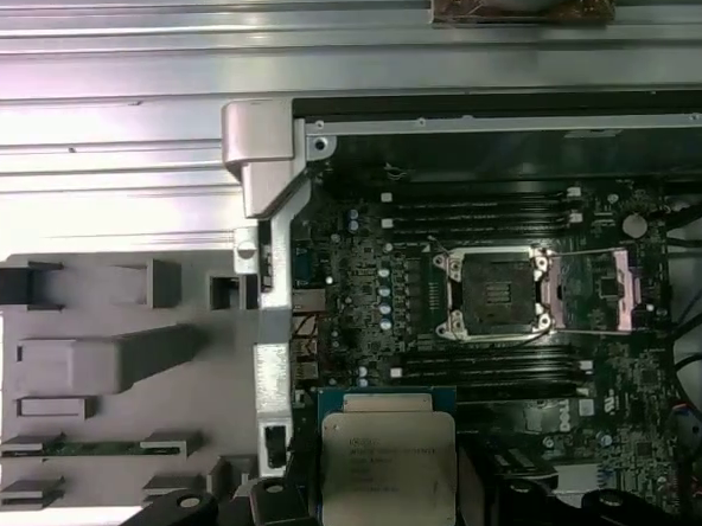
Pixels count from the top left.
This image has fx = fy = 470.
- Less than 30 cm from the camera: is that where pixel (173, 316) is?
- No.
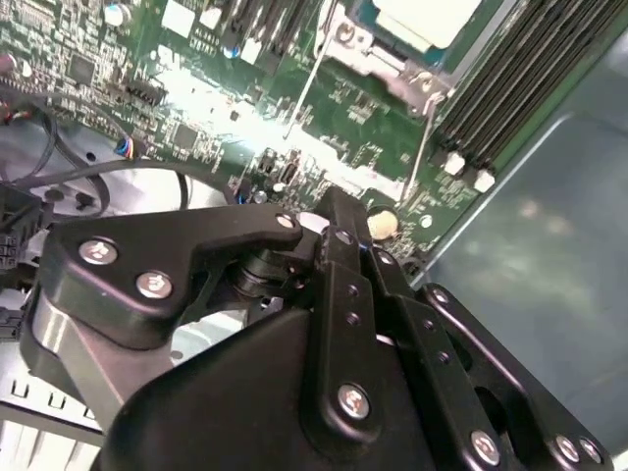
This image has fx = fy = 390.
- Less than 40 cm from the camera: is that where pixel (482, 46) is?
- Yes.
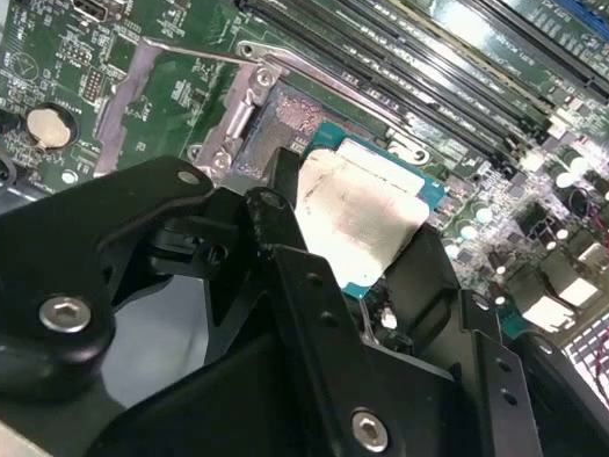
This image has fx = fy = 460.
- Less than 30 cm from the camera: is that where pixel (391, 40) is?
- Yes.
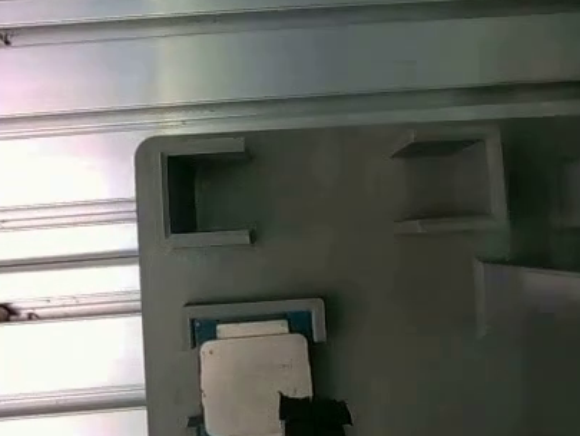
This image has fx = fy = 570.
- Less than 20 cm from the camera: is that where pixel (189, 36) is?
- No.
